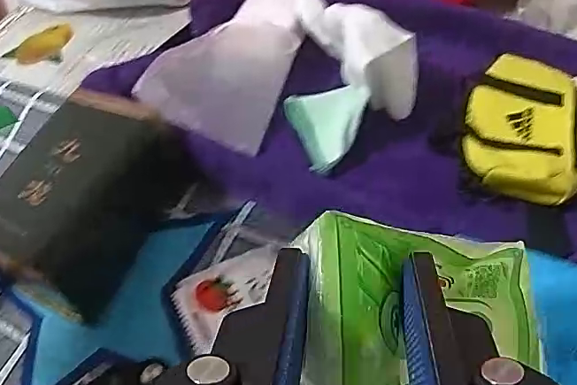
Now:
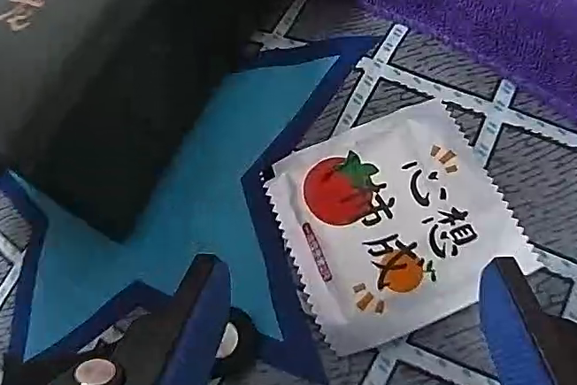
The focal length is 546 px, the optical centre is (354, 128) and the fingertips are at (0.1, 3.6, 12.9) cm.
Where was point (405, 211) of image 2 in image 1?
[248, 304]
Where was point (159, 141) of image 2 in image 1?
[115, 269]
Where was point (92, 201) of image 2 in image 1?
[79, 299]
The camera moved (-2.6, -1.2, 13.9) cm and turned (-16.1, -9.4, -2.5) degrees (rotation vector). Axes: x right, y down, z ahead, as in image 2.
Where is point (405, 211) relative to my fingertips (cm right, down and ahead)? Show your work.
In image 1: (248, 304)
Lens distortion: too large to triangulate
Depth ≈ 15.3 cm
Right of the camera = (x - centre x) · depth / focal length = (405 - 354) · 15.3 / 546 = 1.4 cm
Down from the camera = (y - centre y) · depth / focal length = (211 - 128) · 15.3 / 546 = 2.3 cm
Offset = (right, down, depth) - fingertips = (1.4, 2.3, 15.3) - (0.1, 3.6, 12.9) = (1.3, -1.3, 2.4) cm
Would the fingertips close on that exact spot? no
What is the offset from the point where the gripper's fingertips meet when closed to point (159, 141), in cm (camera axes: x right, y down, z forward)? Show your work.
In image 1: (115, 269)
Lens distortion: too large to triangulate
Depth ≈ 16.7 cm
Right of the camera ≈ -6.2 cm
Down from the camera ≈ 0.4 cm
Offset = (right, down, depth) - fingertips = (-6.2, 0.4, 16.7) - (0.1, 3.6, 12.9) = (-6.3, -3.2, 3.8) cm
Would the fingertips close on that exact spot? no
